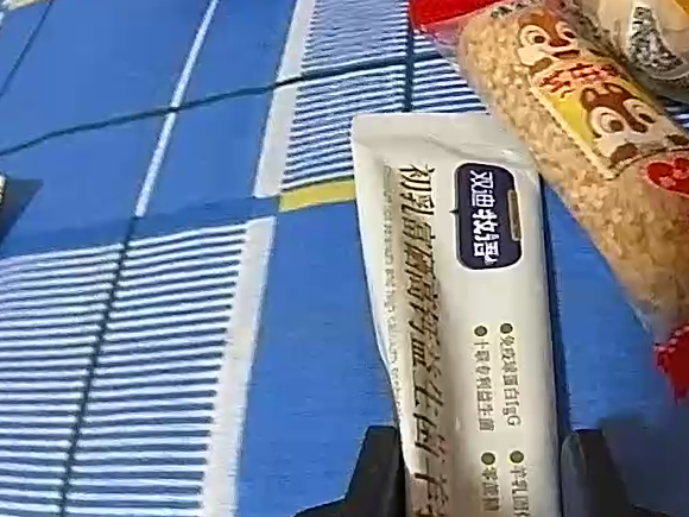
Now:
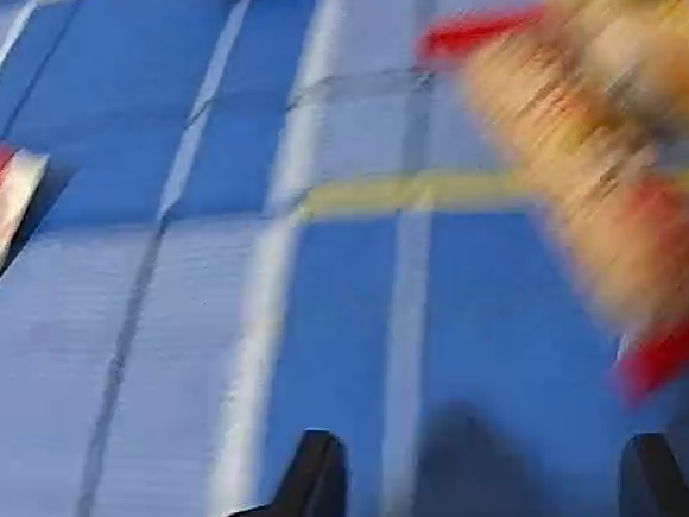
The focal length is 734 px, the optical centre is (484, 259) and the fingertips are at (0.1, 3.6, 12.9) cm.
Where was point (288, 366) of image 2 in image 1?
[267, 379]
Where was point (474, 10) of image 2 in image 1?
out of view
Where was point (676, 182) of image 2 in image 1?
out of view
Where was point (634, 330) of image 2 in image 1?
[670, 318]
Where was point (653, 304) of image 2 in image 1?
out of view
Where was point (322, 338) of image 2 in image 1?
[306, 346]
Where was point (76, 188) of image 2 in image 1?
[42, 201]
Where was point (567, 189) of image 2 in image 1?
[578, 167]
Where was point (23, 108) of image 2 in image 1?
out of view
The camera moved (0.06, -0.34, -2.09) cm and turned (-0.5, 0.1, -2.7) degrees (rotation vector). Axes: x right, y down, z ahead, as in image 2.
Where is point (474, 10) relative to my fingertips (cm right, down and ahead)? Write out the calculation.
In image 1: out of view, so can't triangulate
Depth by eye ~ 25.6 cm
Right of the camera ~ -0.4 cm
Down from the camera ~ -9.1 cm
Offset = (right, down, depth) - fingertips = (-0.4, -9.1, 25.6) - (0.1, 3.6, 12.9) = (-0.5, -12.7, 12.7) cm
If I closed now, would that point be between the fingertips? no
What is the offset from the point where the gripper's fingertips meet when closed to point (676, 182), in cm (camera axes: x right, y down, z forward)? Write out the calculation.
In image 1: out of view, so can't triangulate
Depth by eye ~ 19.9 cm
Right of the camera = (x - centre x) * depth / focal length = (676 - 484) * 19.9 / 734 = 5.2 cm
Down from the camera = (y - centre y) * depth / focal length = (182 - 259) * 19.9 / 734 = -2.1 cm
Offset = (right, down, depth) - fingertips = (5.2, -2.1, 19.9) - (0.1, 3.6, 12.9) = (5.1, -5.7, 7.0) cm
If I closed now, would that point be between the fingertips? no
